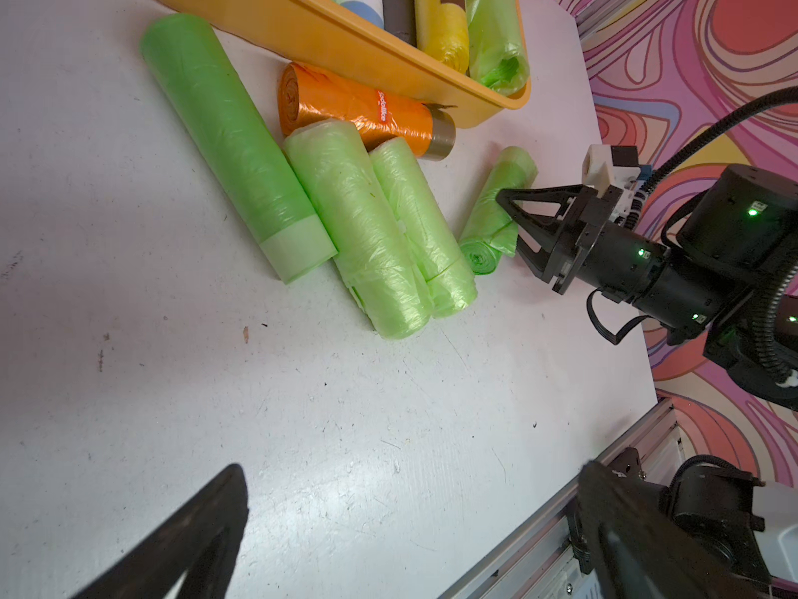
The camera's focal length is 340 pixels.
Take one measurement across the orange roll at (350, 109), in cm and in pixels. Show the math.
Actual span: about 14.8 cm
Edges: (278, 96), (455, 128)
Apparent span = sqrt((455 - 278)^2 + (128 - 96)^2) = 180 px
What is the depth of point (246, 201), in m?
0.196
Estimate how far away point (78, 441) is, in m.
0.159
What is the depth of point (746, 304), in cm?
26.2
